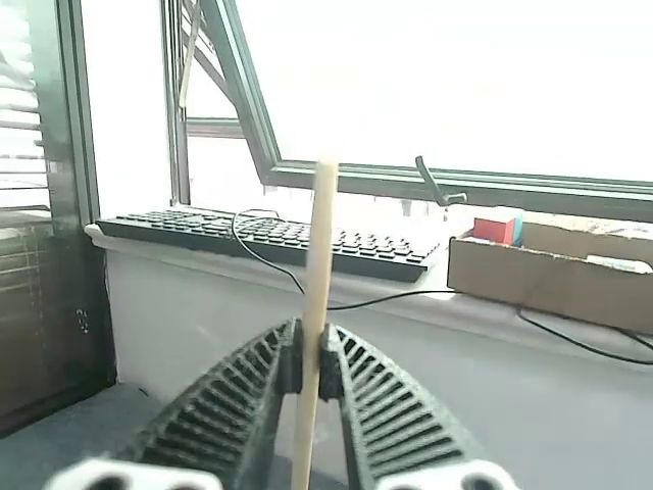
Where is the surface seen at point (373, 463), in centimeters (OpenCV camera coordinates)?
(0.6, 3.8, 8.0)

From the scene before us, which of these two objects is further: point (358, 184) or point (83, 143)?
point (358, 184)

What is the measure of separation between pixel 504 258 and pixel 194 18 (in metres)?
0.620

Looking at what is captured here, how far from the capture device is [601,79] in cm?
57.9

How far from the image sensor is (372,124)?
29.93 inches

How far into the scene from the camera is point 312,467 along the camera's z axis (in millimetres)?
581

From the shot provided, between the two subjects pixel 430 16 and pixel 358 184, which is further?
pixel 358 184

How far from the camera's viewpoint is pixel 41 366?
2.067ft

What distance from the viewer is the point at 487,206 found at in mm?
695

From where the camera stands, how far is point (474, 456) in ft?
0.268

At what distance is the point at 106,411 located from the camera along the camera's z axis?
666 mm

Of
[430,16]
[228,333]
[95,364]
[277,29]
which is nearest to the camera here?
[228,333]

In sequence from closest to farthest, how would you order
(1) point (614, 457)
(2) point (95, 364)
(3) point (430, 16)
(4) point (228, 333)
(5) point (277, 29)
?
(1) point (614, 457)
(4) point (228, 333)
(3) point (430, 16)
(2) point (95, 364)
(5) point (277, 29)

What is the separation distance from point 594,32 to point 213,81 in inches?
27.43

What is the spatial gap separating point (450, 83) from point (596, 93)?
7.45 inches

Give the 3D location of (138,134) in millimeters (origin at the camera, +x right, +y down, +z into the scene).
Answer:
(-292, -162, 674)

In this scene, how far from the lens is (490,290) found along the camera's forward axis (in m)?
0.382

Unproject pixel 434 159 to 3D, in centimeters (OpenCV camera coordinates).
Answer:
(15.3, -13.7, 73.6)

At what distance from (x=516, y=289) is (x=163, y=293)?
45.6 cm

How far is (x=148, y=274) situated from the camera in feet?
2.052

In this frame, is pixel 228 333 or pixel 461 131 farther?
pixel 461 131

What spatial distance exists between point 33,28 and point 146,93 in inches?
6.23

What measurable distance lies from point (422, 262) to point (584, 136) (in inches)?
14.13
